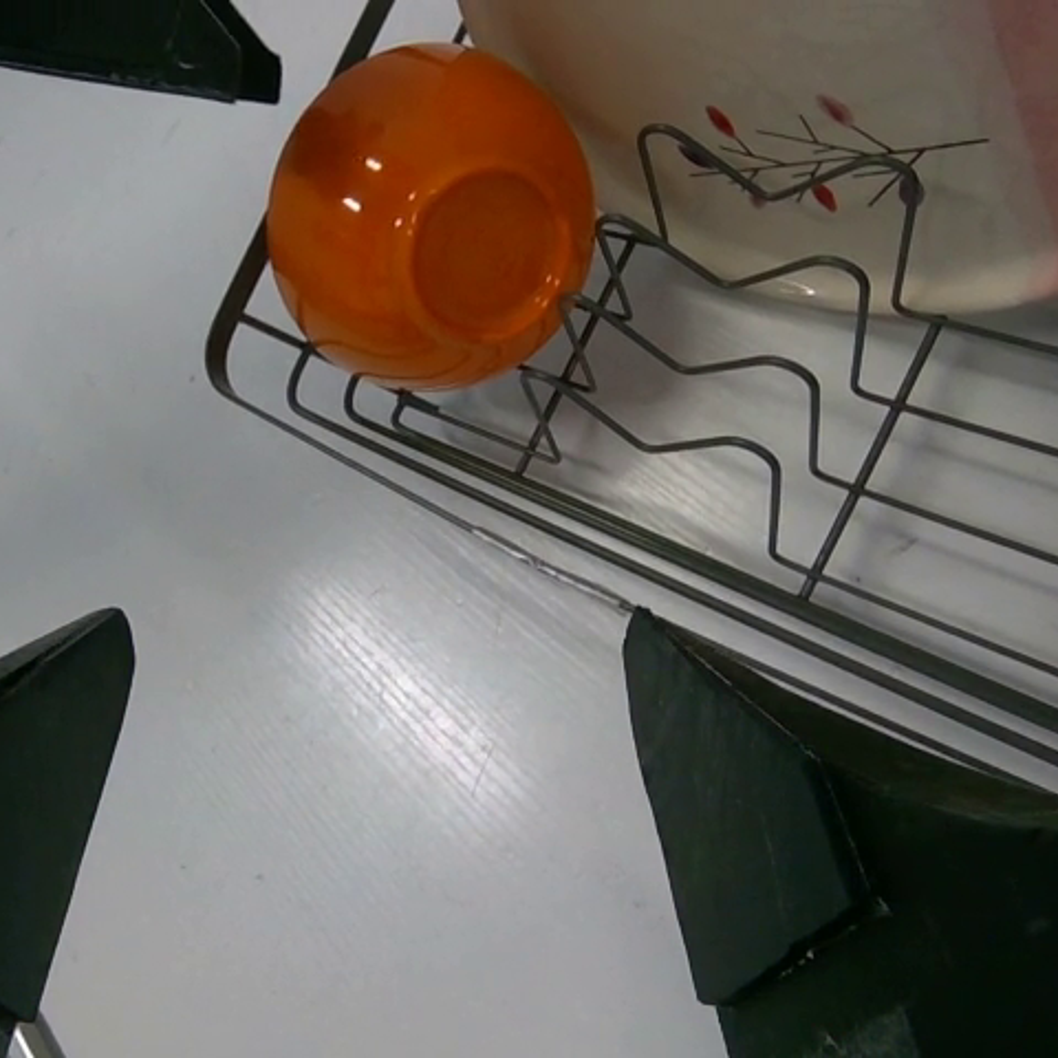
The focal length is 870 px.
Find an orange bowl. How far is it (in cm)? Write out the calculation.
Pixel: (428, 221)
Edges: (355, 370), (506, 67)
Apparent size = √((506 - 355)² + (370 - 67)²) = 339 px
True size ≈ 10.3 cm
Depth = focal length · true size / apparent size = 870 · 10.3 / 339 = 26.4 cm
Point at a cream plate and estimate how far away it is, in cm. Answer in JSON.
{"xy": [968, 89], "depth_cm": 20.9}
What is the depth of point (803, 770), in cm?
8.2
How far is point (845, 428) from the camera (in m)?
0.30
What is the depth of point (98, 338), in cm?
49.3
